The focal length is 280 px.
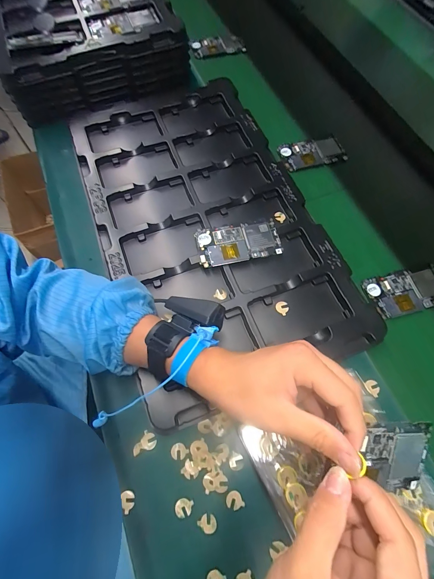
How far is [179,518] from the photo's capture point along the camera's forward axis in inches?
12.32

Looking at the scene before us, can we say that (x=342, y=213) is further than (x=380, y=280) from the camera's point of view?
Yes

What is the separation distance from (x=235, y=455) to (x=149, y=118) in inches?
22.76

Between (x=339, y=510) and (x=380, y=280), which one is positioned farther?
(x=380, y=280)

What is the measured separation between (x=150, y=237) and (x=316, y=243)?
257 millimetres

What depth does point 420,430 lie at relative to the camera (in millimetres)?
271

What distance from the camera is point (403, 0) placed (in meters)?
0.816

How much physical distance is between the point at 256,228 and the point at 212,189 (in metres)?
0.109

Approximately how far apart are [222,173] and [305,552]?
477 millimetres

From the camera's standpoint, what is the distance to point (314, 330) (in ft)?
1.272

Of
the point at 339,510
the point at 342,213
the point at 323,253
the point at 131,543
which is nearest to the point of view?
the point at 339,510

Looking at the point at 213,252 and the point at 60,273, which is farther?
the point at 213,252

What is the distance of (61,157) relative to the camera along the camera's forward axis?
1.600ft

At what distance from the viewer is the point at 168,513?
12.35 inches

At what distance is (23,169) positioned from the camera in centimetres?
96.8

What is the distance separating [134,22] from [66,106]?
0.209 m

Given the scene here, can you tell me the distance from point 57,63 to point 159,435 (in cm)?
61.1

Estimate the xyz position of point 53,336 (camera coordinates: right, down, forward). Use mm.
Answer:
(-182, 51, 303)

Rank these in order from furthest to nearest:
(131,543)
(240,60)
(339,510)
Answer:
(240,60), (131,543), (339,510)

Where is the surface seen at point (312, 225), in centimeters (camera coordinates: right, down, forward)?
(14.6, -10.0, 42.6)

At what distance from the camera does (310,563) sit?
0.179 meters

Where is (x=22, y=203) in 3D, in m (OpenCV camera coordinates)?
(-0.788, -0.353, 1.078)

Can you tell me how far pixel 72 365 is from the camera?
1.560 ft
